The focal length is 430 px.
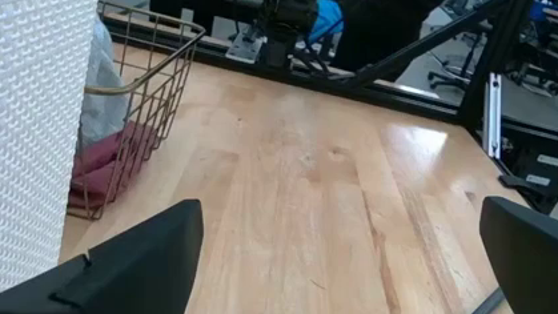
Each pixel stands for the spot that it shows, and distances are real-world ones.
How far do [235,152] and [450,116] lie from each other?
453 millimetres

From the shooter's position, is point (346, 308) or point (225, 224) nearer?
point (346, 308)

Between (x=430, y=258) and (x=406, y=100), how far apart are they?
41.8 centimetres

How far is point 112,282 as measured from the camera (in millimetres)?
69

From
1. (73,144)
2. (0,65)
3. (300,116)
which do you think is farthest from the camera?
(300,116)

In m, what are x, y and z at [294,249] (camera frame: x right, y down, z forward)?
(0.014, 0.077, 0.365)

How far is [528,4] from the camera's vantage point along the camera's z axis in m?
0.655

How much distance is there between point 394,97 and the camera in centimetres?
75.1

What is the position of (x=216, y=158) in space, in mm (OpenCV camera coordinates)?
(-66, 2, 465)

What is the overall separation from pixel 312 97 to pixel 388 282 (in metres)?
0.402

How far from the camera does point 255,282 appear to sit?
1.058ft

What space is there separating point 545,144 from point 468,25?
27.3 cm

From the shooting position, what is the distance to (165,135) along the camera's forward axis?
480 millimetres

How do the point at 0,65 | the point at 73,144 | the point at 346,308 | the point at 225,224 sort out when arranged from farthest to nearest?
the point at 225,224 → the point at 346,308 → the point at 73,144 → the point at 0,65

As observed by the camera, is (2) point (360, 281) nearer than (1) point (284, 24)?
Yes

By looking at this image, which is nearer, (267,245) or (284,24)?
(267,245)

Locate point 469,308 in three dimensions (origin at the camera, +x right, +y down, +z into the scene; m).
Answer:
(0.155, 0.123, 0.347)

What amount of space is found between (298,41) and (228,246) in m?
0.495

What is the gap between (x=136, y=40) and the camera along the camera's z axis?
2.398ft

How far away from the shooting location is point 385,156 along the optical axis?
56.7 cm

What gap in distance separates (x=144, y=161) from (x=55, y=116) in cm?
23.0

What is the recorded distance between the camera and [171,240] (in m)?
0.089

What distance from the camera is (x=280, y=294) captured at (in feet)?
1.045
